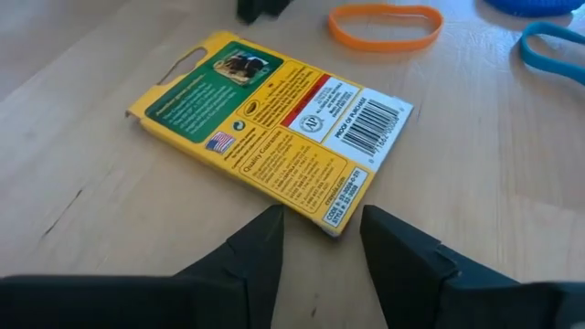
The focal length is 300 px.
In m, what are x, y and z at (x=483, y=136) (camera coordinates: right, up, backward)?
(0.086, 0.014, -0.133)

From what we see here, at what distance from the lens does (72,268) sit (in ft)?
0.33

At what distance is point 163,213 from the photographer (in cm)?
11.2

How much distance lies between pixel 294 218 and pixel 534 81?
0.15 meters

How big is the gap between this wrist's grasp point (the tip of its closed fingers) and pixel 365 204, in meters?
0.02

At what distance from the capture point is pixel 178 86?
0.439 feet

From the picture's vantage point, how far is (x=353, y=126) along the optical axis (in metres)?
0.12

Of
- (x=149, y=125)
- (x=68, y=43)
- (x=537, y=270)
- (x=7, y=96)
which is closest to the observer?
(x=537, y=270)

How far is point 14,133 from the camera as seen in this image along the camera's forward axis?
0.13 meters

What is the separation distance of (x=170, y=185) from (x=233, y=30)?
10.8 cm

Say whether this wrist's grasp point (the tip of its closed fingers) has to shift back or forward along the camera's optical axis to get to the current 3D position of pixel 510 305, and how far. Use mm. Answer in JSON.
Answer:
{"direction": "back", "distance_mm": 67}

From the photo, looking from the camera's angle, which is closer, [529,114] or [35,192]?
[35,192]

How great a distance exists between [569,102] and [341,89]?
0.12m

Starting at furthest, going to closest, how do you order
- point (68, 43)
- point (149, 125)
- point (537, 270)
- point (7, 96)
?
point (68, 43) → point (7, 96) → point (149, 125) → point (537, 270)

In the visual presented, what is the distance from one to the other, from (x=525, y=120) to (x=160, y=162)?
0.549ft

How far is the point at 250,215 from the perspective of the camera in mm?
112

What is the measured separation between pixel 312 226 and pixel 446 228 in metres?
0.05

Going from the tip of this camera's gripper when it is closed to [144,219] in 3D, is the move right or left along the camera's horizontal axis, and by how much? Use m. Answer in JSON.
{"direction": "left", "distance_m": 0.067}

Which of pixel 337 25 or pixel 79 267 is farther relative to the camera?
pixel 337 25

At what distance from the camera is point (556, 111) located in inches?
5.58

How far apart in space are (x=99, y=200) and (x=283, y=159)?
2.92 inches

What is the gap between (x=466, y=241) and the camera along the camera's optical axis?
0.11 meters

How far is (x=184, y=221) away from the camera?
110 millimetres

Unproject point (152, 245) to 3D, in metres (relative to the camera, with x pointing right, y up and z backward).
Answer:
(-0.051, -0.028, -0.105)

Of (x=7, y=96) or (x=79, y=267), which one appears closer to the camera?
(x=79, y=267)

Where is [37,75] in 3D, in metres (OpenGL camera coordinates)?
(-0.136, 0.049, -0.155)

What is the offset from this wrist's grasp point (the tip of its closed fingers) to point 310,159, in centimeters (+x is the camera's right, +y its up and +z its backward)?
(-0.4, 2.2, -0.2)
